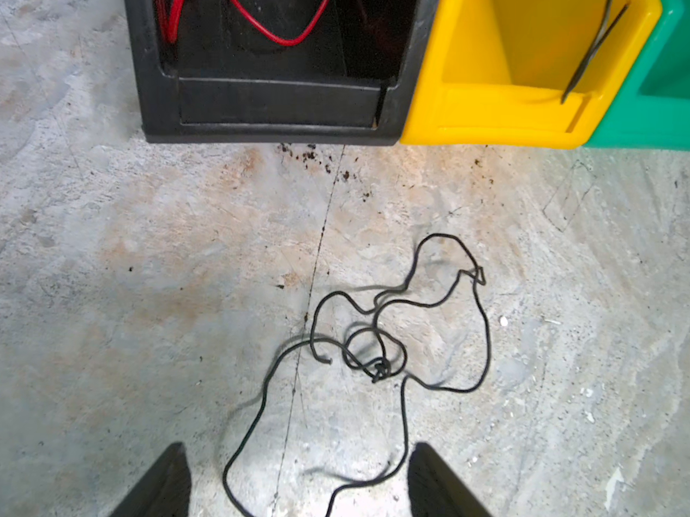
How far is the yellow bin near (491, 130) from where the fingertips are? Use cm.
roughly 17.4 cm

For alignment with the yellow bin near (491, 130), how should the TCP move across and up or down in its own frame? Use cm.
10.2 cm right, then 5.4 cm up

